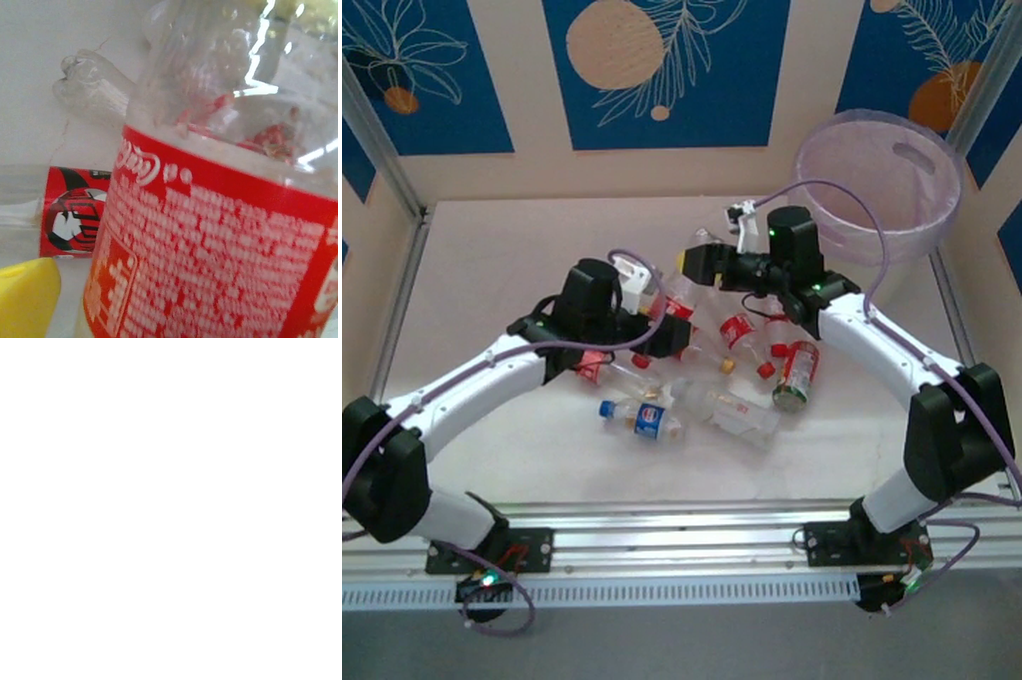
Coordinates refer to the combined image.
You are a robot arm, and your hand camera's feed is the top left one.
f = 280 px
### Is the red-and-black-labelled bottle @ [71, 219] at a distance of less than 3.6 inches from the tips of the gripper fingers? Answer yes or no.
No

